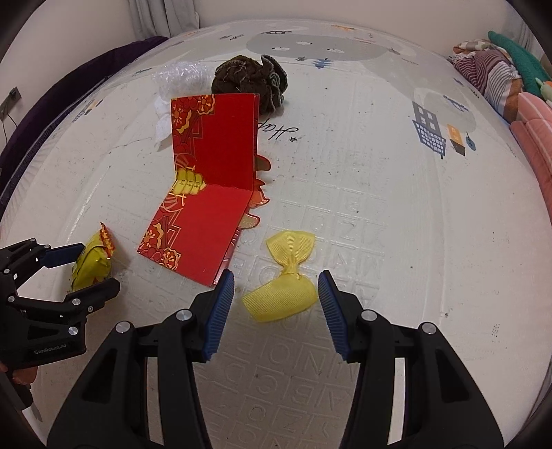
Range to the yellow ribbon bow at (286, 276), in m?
0.14
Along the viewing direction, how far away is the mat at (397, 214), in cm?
16
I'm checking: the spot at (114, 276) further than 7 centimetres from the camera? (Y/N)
Y
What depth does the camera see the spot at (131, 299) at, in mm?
143
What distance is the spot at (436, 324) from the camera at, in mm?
117
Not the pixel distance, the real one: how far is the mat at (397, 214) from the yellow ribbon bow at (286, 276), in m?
0.11
